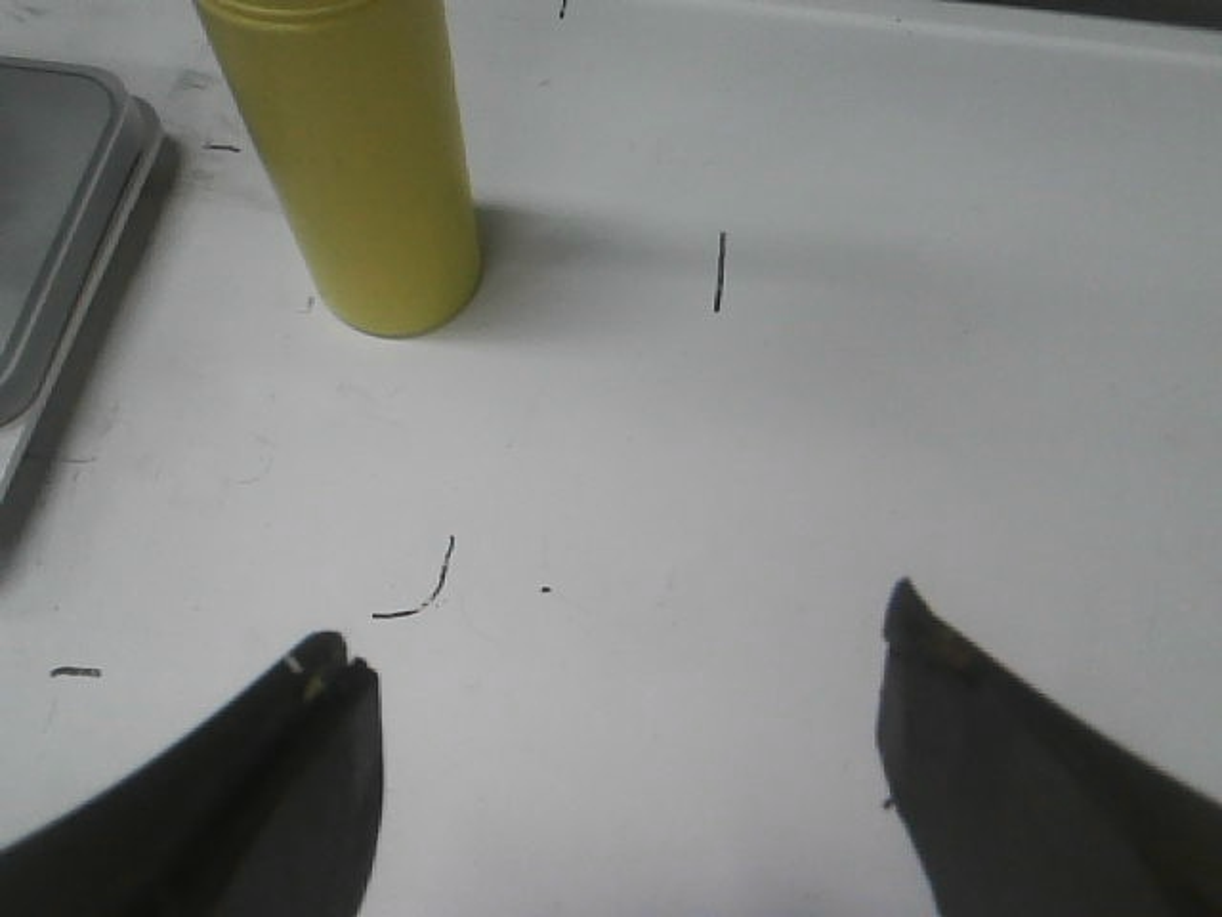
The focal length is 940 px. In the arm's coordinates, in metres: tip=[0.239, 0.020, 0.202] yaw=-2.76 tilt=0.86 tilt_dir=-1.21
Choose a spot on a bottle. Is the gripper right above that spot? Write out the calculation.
Bottle: at (340, 85)
Where the gripper would land: (620, 843)
Offset right in the image ≈ -0.069 m
Offset up in the image ≈ 0.168 m
Image right, in the arm's axes = (cos(yaw), sin(yaw)) = (cos(-2.76), sin(-2.76)) = (-0.928, -0.372)
Image up, in the arm's axes = (-sin(yaw), cos(yaw)) = (0.372, -0.928)
Move = offset right · image right + offset up · image up = -0.069 · (-0.928, -0.372) + 0.168 · (0.372, -0.928) = (0.127, -0.130) m
New position = tip + move = (0.239, 0.020) + (0.127, -0.130) = (0.366, -0.110) m
Length of the move = √(0.127² + (-0.130)²) = 0.182 m
Lined up (within 0.02 m)? 0.182 ≥ 0.02, so no
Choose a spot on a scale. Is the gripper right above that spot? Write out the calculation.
Scale: at (79, 142)
Where the gripper would land: (620, 843)
Offset right in the image ≈ -0.188 m
Offset up in the image ≈ 0.230 m
Image right, in the arm's axes = (cos(yaw), sin(yaw)) = (cos(-2.76), sin(-2.76)) = (-0.928, -0.372)
Image up, in the arm's axes = (-sin(yaw), cos(yaw)) = (0.372, -0.928)
Move = offset right · image right + offset up · image up = -0.188 · (-0.928, -0.372) + 0.230 · (0.372, -0.928) = (0.260, -0.144) m
New position = tip + move = (0.239, 0.020) + (0.260, -0.144) = (0.499, -0.124) m
Length of the move = √(0.260² + (-0.144)²) = 0.297 m
Lined up (within 0.02 m)? 0.297 ≥ 0.02, so no
